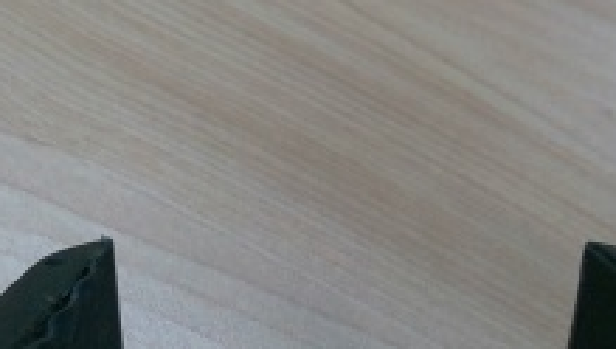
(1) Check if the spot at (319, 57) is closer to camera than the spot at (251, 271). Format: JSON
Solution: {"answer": false}
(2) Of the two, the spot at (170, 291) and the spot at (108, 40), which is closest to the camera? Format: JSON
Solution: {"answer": "spot at (170, 291)"}
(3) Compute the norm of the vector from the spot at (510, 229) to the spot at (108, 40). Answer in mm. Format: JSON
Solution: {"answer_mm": 121}
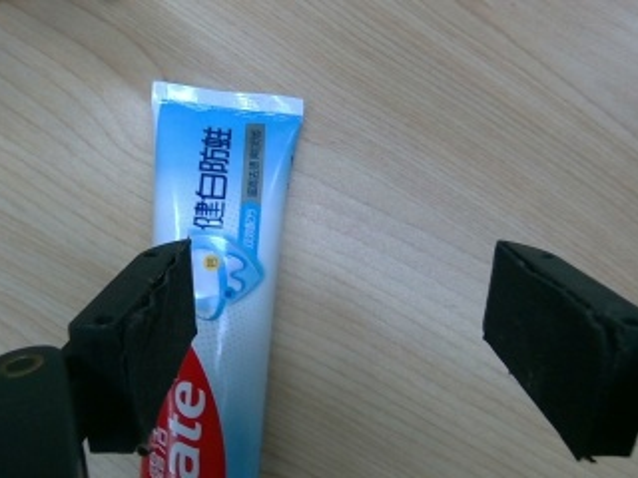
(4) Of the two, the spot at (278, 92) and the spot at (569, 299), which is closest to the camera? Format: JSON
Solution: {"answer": "spot at (569, 299)"}
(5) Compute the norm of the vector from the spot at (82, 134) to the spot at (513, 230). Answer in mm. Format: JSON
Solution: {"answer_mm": 180}
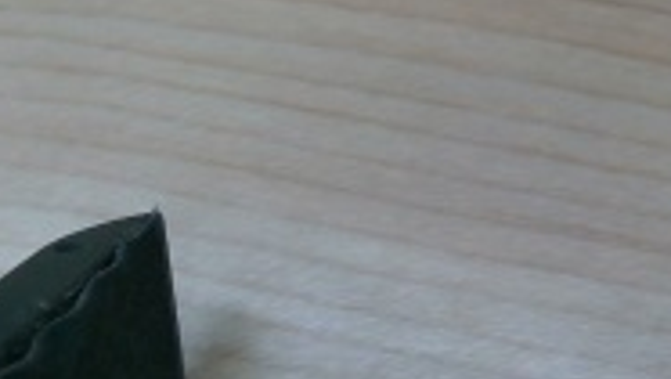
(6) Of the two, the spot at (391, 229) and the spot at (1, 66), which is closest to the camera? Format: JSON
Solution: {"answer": "spot at (391, 229)"}
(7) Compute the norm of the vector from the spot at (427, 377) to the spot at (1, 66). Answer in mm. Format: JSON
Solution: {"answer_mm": 81}
